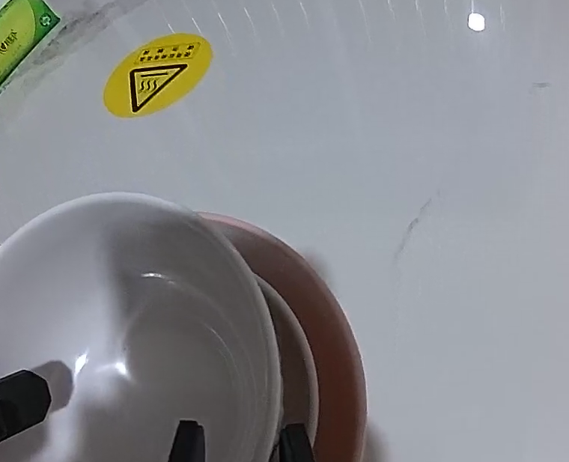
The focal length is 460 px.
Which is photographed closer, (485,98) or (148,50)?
(485,98)

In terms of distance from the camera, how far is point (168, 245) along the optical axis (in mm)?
138

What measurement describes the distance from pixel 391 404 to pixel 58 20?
20.90 inches

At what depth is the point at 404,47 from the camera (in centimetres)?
30.3

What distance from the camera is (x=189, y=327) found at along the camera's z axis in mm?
153

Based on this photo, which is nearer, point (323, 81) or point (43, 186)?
point (323, 81)

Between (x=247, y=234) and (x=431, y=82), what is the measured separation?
19.3cm

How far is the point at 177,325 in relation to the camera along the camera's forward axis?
0.15 m

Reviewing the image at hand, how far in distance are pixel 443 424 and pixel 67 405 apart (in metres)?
0.16

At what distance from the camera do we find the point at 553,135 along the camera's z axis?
0.25 meters

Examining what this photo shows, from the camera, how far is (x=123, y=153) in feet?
1.05

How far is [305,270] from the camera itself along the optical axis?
0.491ft

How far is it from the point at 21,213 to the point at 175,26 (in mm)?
212

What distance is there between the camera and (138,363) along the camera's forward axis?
157 mm

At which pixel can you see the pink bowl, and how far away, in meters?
[332,335], 0.139 meters

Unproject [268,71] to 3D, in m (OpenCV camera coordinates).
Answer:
(-0.010, -0.116, 0.320)

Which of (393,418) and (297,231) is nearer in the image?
(393,418)

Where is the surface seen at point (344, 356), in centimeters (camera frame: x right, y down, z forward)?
(1.8, 3.7, 13.5)
